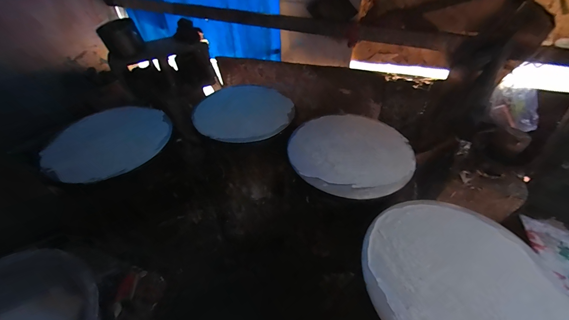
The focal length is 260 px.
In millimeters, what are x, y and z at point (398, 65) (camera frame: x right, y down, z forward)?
(436, -360, 986)

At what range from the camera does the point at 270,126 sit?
0.882 metres

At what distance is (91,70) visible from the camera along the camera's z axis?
125.3 centimetres

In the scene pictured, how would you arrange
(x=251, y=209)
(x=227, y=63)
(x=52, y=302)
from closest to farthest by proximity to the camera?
(x=52, y=302), (x=251, y=209), (x=227, y=63)

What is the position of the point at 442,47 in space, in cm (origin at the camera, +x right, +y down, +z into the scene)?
(53.3, -37.8, 87.0)

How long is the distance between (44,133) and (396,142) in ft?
4.376

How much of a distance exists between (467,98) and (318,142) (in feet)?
1.747

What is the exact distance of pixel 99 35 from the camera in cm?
96.0

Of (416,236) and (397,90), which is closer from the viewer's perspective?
(416,236)

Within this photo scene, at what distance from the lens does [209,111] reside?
0.924 meters

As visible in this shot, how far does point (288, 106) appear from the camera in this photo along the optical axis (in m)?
0.967

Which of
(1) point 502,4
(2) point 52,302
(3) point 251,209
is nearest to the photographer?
(1) point 502,4

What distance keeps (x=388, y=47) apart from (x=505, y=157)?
53.0 centimetres

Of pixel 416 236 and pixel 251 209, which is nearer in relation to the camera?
pixel 416 236

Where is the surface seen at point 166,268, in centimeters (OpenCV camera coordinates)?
(-54.4, 49.8, 118.7)

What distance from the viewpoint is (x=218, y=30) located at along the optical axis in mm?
1202

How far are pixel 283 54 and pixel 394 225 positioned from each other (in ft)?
2.934

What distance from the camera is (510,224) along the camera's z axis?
795 millimetres

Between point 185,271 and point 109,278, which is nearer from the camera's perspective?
point 109,278

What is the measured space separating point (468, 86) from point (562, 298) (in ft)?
2.047

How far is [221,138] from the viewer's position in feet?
2.795

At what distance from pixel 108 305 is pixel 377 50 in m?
1.239

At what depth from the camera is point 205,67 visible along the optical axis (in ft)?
3.861
